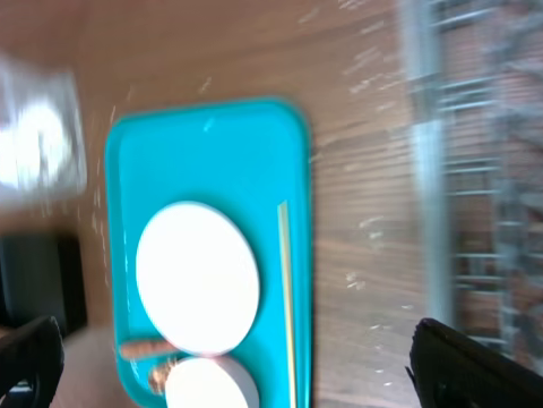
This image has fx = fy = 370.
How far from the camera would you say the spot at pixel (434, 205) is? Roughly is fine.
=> 35 cm
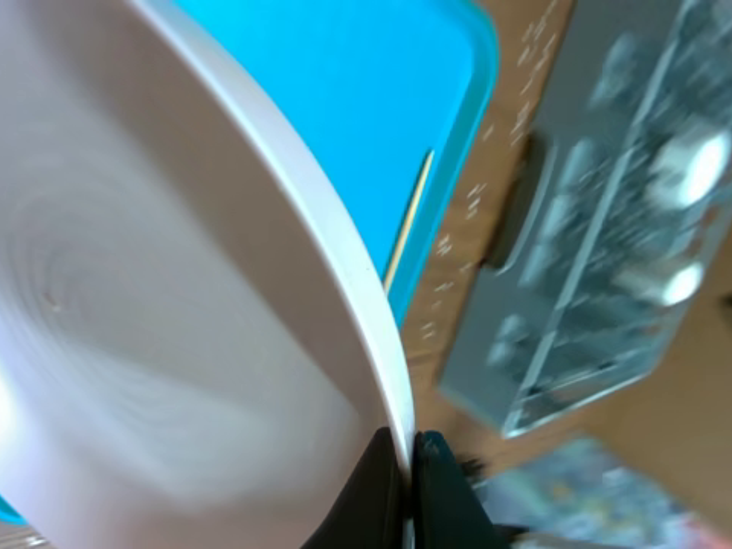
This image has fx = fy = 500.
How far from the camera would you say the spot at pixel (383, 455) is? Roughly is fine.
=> 8 cm
